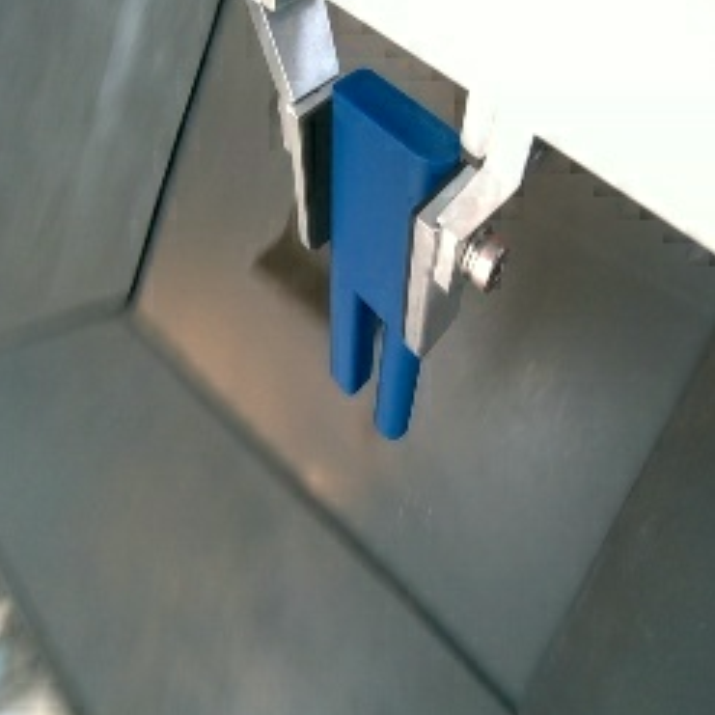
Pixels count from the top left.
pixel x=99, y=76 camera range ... 45.8 centimeters
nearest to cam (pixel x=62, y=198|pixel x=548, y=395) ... pixel x=548, y=395
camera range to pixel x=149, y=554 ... 38.4 centimeters
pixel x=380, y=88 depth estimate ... 12.2 centimeters
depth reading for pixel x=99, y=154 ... 47.6 centimeters
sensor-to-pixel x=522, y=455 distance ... 33.9 centimeters
